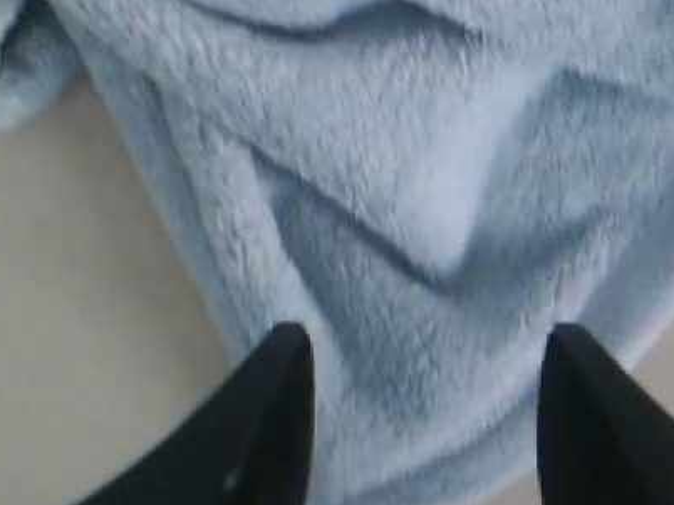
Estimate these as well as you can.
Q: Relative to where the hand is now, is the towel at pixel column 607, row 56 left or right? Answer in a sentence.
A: Horizontally, the towel at pixel column 607, row 56 is offset from the gripper to the right.
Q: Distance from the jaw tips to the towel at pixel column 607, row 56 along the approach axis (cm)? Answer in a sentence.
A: Only counting the approach direction, the towel at pixel column 607, row 56 is forward of the fingertip plane by 10.9 centimeters.
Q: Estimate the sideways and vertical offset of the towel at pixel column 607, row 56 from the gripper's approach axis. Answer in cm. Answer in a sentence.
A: In the end effector's frame, pointing the fingers straight at the towel at pixel column 607, row 56 calls for a shift of 4.6 centimeters to the right and 2.4 centimeters up.
